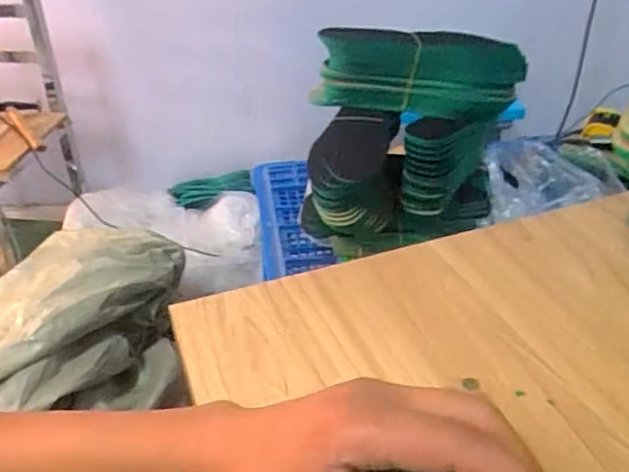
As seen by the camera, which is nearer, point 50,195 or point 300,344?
point 300,344

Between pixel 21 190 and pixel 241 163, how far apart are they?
2.204 ft

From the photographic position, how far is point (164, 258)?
3.782 feet

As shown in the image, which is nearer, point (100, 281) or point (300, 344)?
point (300, 344)

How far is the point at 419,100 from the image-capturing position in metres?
0.778

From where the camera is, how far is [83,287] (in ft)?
3.328

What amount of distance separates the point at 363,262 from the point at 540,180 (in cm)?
38.7

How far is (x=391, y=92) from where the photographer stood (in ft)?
2.591

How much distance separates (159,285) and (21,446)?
854 mm

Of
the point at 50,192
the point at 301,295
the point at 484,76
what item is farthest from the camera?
the point at 50,192

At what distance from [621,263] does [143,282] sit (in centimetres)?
83.2

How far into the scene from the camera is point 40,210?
1789 millimetres

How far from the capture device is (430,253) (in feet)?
1.534

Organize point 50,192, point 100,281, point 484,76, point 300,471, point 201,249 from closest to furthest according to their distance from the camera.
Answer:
point 300,471, point 484,76, point 100,281, point 201,249, point 50,192

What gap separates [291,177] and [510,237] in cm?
59.1

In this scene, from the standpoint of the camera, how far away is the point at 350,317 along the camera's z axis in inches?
16.58

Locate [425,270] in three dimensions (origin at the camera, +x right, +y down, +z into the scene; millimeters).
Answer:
(86, 27, 448)

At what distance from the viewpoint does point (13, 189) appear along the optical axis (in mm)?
1741

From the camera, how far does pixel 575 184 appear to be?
2.379 ft

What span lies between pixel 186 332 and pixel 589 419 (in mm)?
261

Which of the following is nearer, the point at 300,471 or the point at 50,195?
the point at 300,471

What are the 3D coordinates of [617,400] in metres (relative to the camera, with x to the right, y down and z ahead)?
(0.184, 0.100, 0.350)

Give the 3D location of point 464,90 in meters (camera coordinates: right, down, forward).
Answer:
(0.198, -0.192, 0.761)
